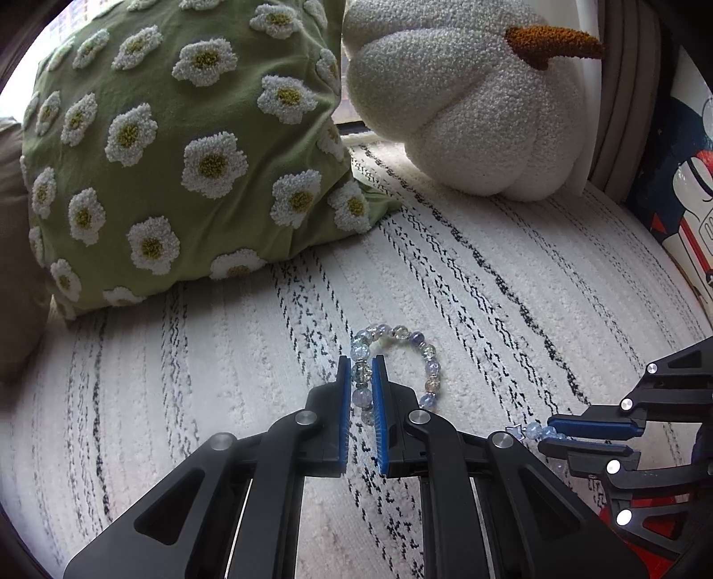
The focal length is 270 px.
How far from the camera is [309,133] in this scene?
175 millimetres

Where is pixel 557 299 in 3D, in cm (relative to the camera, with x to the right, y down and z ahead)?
(18.0, 0.3, 19.6)

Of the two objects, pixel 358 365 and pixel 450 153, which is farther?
pixel 450 153

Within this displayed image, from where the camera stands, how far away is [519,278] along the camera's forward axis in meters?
0.212

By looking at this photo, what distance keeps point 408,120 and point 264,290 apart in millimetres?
210

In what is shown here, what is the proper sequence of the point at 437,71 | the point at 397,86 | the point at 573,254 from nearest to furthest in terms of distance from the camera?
the point at 437,71 < the point at 397,86 < the point at 573,254

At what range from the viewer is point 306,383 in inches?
6.44

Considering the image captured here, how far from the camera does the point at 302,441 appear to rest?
0.074 m

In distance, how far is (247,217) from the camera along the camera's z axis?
0.587ft

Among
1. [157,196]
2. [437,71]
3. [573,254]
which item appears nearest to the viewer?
[157,196]

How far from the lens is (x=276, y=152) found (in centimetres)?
17.0

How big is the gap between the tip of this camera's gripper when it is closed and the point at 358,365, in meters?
0.034

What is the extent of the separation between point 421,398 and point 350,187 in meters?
0.181

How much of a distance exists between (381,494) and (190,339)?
0.560 ft

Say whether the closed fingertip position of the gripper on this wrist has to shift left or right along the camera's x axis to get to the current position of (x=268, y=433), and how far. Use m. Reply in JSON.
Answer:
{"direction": "left", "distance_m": 0.026}

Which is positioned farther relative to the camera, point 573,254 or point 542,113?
point 573,254

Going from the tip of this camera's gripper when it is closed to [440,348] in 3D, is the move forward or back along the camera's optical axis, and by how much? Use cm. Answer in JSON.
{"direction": "forward", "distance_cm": 4.5}

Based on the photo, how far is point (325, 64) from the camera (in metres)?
0.172

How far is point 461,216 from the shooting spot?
10.41 inches

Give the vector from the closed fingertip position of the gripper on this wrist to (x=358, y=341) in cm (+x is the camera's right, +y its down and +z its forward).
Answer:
(0.2, -0.5, 4.4)

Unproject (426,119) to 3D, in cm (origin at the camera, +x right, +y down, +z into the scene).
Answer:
(6.9, -17.1, 21.9)

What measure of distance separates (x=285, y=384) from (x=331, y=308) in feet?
0.210

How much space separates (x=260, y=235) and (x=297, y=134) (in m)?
0.080

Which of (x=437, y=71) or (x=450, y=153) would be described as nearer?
(x=437, y=71)

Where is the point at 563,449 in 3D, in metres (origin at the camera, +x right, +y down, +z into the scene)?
(0.106, 0.078, 0.092)

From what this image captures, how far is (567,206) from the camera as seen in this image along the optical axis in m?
0.294

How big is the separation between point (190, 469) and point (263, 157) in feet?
0.603
